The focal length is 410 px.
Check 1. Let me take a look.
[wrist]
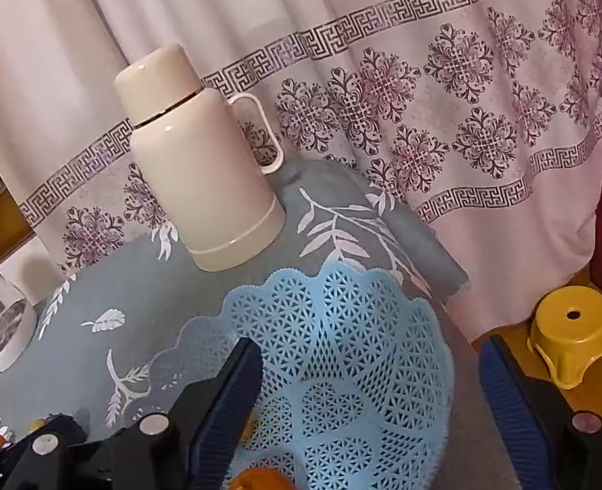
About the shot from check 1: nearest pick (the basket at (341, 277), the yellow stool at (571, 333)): The basket
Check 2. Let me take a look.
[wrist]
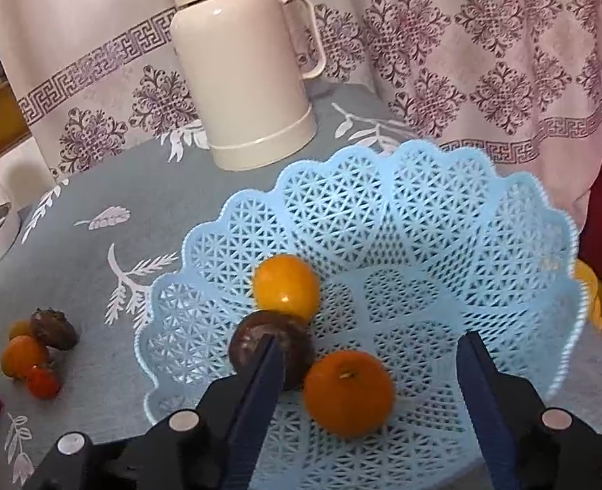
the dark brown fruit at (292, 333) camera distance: 19 centimeters
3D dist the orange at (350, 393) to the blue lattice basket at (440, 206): 13 centimeters
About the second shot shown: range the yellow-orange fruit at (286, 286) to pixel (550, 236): 14 centimeters
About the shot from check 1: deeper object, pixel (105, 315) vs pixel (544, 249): Pixel (544, 249)
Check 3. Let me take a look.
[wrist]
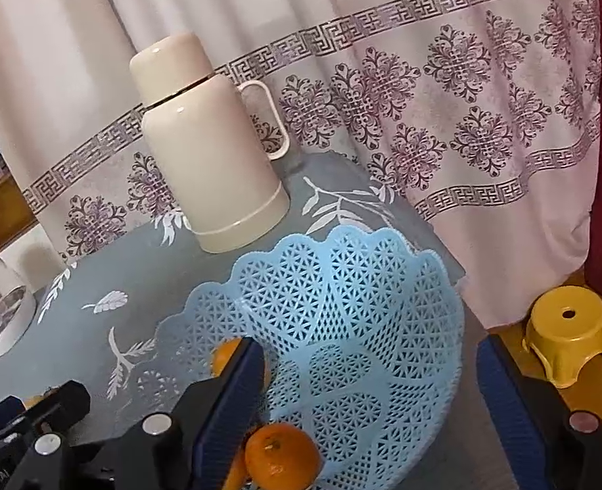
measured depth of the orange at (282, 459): 18 centimeters
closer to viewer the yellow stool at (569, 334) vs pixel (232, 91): Pixel (232, 91)
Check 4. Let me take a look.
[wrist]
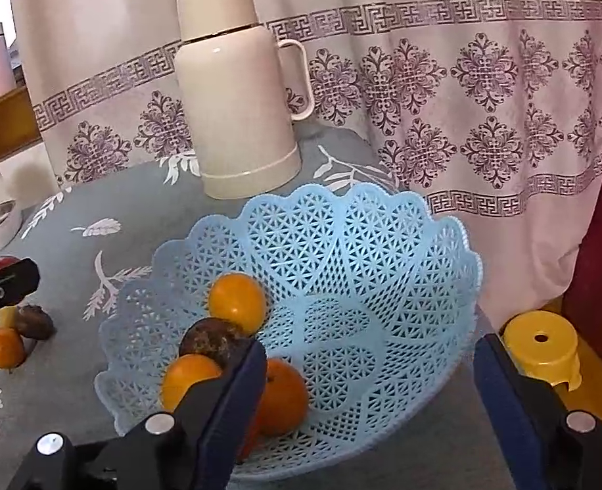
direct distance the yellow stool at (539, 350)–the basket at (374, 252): 80 centimeters
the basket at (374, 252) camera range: 27 centimeters
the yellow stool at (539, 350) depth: 82 centimeters
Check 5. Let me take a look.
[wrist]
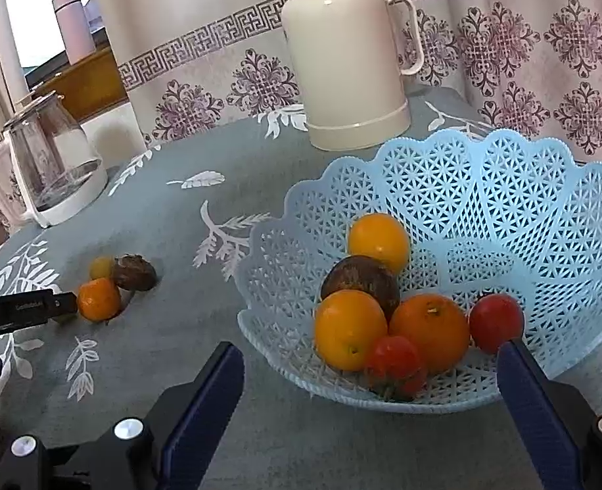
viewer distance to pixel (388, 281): 21 centimeters
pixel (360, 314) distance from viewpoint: 18 centimeters
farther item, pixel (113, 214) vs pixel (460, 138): Pixel (113, 214)
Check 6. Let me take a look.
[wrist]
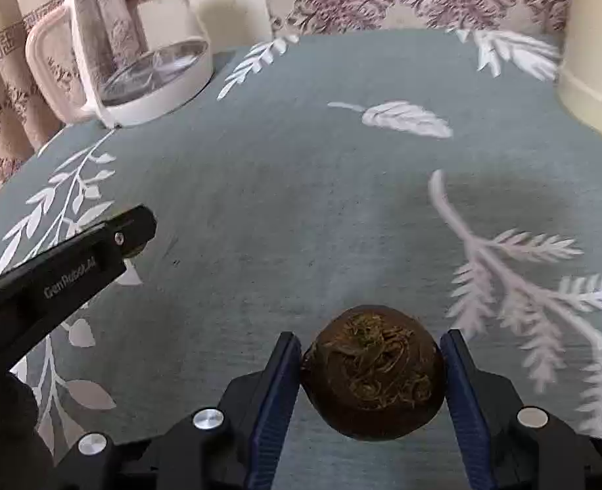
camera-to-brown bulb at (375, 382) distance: 10 centimeters
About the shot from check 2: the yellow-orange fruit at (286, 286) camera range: 22 centimeters
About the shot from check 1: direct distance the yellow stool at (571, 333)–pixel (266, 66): 86 centimeters
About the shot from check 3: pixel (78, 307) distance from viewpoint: 51 centimeters
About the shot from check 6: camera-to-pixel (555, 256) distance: 17 centimeters
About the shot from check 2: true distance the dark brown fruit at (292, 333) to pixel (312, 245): 8 centimeters
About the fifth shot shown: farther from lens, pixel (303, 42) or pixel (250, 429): Pixel (303, 42)
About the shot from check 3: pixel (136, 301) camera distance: 45 centimeters
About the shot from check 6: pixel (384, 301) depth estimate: 19 centimeters
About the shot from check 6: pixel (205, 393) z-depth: 18 centimeters
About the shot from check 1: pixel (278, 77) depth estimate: 64 centimeters
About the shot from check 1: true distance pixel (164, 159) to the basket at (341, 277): 24 centimeters
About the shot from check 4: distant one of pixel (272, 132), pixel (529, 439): Pixel (272, 132)
